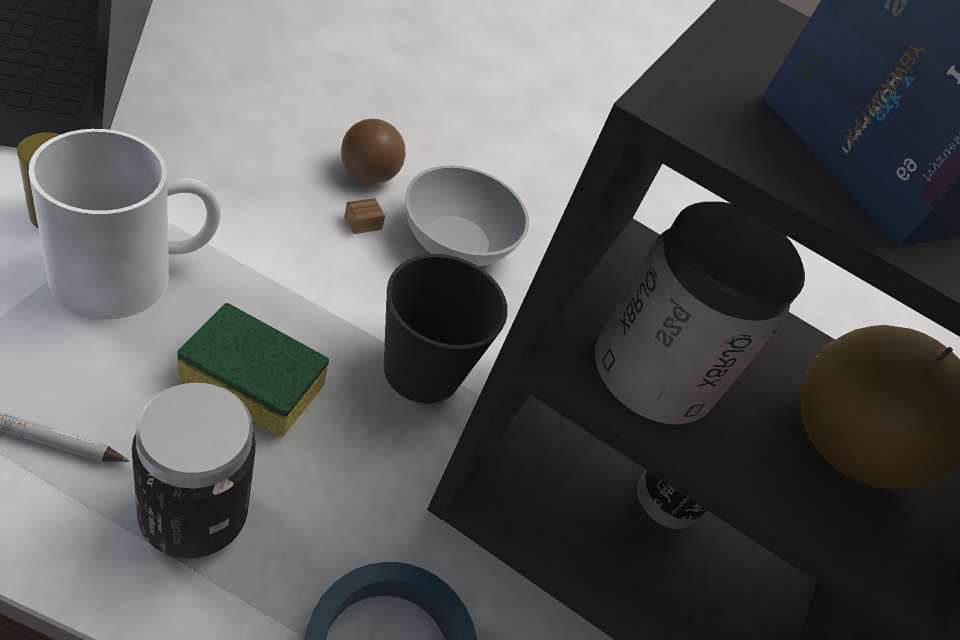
[request] Can you tell me whether the block at pixel 364,216 or the spot at 883,276 is closer to the camera? Reply in plain English.
[reply] Comparing the block at pixel 364,216 with the spot at 883,276, the nearer to the camera is the spot at 883,276.
[request] What is the range offset of the bowl at pixel 465,214 behind the sponge at pixel 254,366? No need to be exact. Reply in plain English.
[reply] The camera's distance to the bowl at pixel 465,214 is greater than its distance to the sponge at pixel 254,366 by 19 cm.
[request] For this image, is the jar at pixel 698,312 less than 30 cm away from the camera? Write 1 for yes and 0 for no.
[reply] 0
[request] camera to the spot at 144,160 longer than camera to the spot at 757,295? Write 1 for yes and 0 for no.
[reply] 1
[request] Estimate, in the real 3D scene, the distance from the sponge at pixel 254,366 to the spot at 757,295. No need to be exact. Reply in plain English.
[reply] Straight-line distance, the sponge at pixel 254,366 to the spot at 757,295: 34 cm.
[request] How far from the block at pixel 364,216 is the jar at pixel 698,312? No need to be exact. Reply in plain English.
[reply] A straight line from the jar at pixel 698,312 to the block at pixel 364,216 would be 39 cm long.
